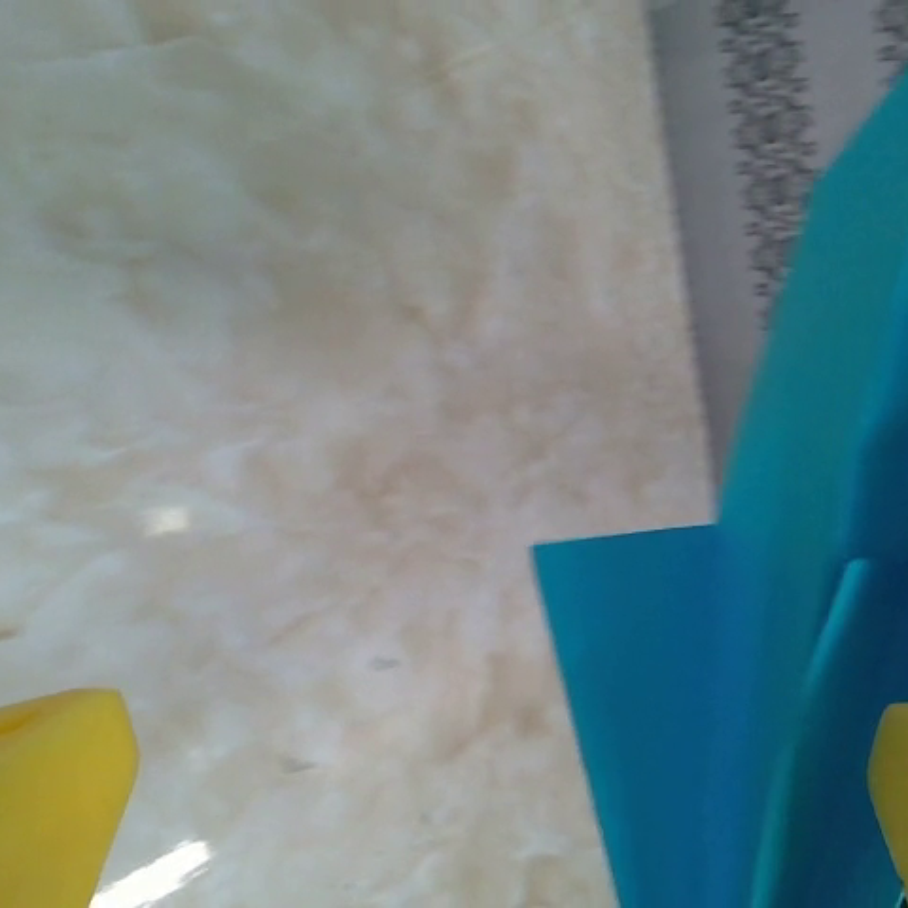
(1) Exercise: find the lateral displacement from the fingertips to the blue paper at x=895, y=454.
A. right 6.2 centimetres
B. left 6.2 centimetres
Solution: A
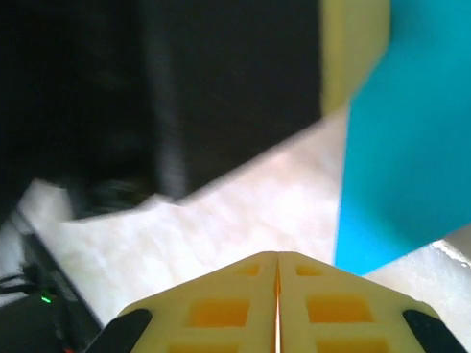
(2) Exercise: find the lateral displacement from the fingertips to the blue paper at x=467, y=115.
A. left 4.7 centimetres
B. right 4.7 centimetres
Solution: B
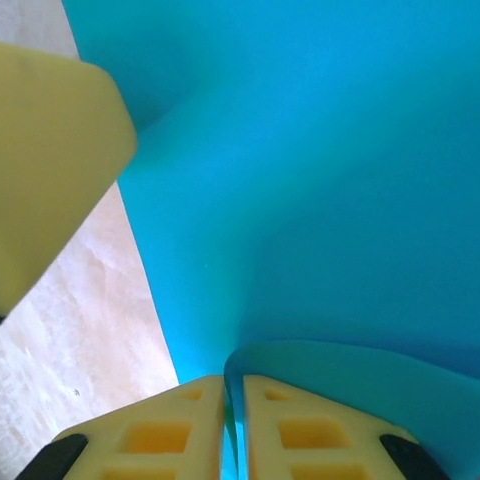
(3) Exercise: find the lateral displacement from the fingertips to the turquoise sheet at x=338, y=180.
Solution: right 1.7 centimetres
